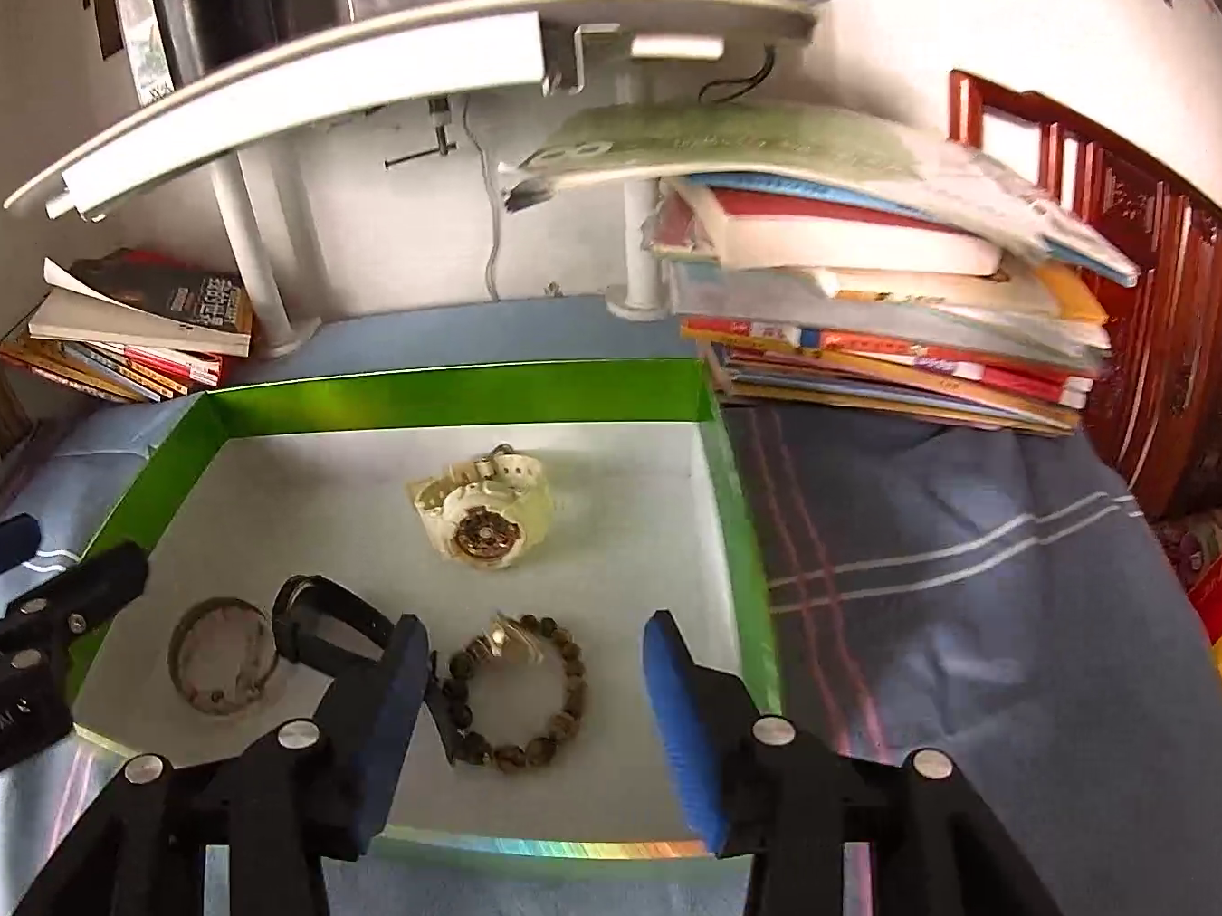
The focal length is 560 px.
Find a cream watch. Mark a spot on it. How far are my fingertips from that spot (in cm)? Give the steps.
Where the fingertips would meet: at (543, 639), depth ≈ 12.9 cm
Cream watch: at (490, 507), depth ≈ 23.7 cm
Forward = object depth - fingertip depth = 23.7 - 12.9 = 10.8 cm
Right of the fingertips ≈ -2.2 cm
Down from the fingertips ≈ -2.7 cm
Total distance = √(forward² + right² + down²) = √(10.8² + (-2.2)² + (-2.7)²) = 11.3 cm
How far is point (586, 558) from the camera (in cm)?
25.8
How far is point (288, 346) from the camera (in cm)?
47.9
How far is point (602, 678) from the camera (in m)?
0.21
